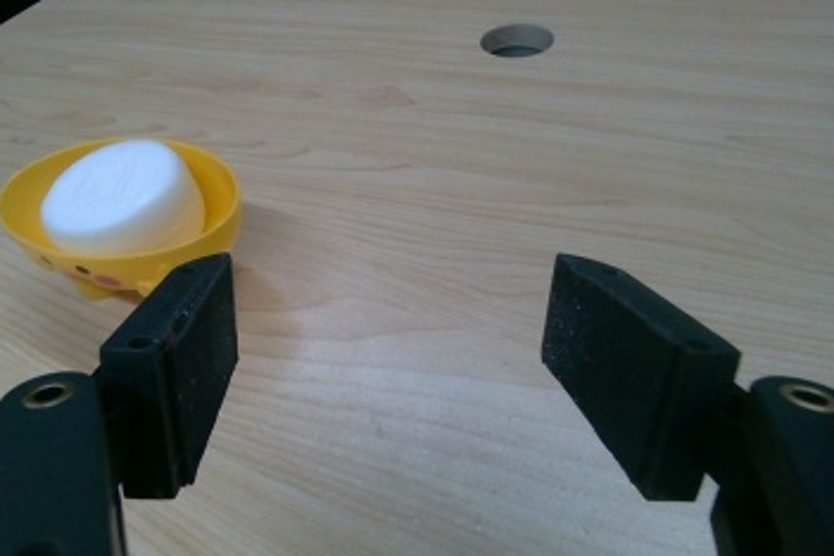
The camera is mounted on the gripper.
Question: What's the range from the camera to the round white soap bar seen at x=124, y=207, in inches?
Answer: That's 8.1 in.

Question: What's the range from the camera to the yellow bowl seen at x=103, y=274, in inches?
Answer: That's 8.2 in.

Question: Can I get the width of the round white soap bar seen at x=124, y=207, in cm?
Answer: Probably around 6.4 cm.

